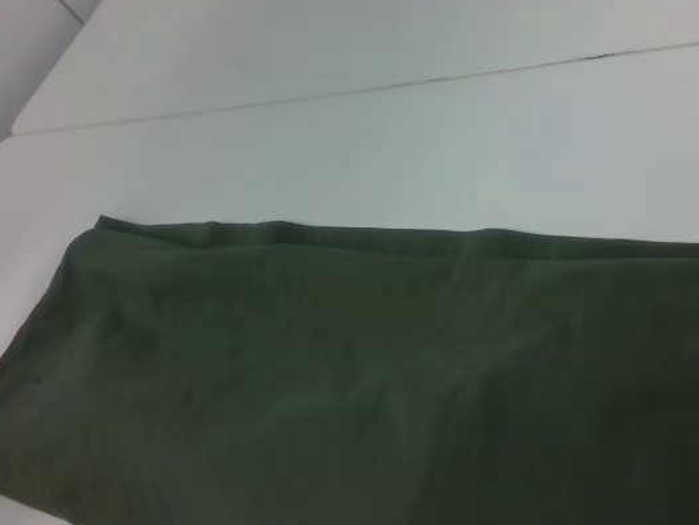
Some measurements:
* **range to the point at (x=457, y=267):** 16.0 in.
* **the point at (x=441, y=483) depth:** 13.1 in.
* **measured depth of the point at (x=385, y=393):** 15.0 in.
